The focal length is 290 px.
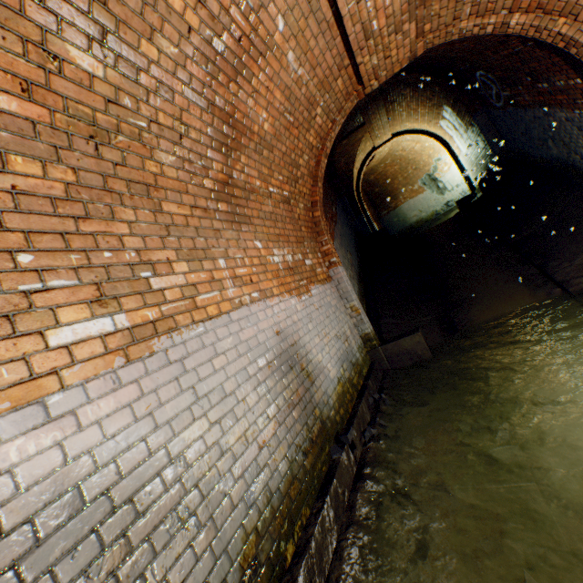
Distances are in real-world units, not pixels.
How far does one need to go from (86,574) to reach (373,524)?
1952mm

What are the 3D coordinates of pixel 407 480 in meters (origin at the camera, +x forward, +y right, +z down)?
(2.65, 1.06, 1.72)

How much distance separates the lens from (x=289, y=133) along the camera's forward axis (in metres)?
3.93

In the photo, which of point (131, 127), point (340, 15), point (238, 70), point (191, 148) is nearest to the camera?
point (131, 127)

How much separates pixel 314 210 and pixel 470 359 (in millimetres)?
3546

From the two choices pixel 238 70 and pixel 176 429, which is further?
pixel 238 70

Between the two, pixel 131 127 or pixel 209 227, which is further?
pixel 209 227

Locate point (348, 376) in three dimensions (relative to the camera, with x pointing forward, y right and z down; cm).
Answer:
(397, 78, 116)

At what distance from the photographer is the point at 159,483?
4.65 feet

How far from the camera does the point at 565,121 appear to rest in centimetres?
518

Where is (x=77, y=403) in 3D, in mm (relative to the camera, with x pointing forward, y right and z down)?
(1271, -932, 487)

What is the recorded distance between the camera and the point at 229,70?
2629mm

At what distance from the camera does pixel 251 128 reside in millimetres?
3188

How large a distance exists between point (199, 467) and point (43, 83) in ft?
7.13

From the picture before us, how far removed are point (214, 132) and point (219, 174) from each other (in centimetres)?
36

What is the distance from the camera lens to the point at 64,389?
1250 millimetres

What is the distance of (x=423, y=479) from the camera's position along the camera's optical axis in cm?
264

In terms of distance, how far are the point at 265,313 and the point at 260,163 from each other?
1.87m

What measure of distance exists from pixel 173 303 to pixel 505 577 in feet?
8.66

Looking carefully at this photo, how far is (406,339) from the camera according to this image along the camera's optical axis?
484 centimetres

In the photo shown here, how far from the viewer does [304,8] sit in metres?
2.91

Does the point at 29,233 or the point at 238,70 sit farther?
the point at 238,70

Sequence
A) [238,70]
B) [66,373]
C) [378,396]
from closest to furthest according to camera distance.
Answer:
[66,373] → [238,70] → [378,396]
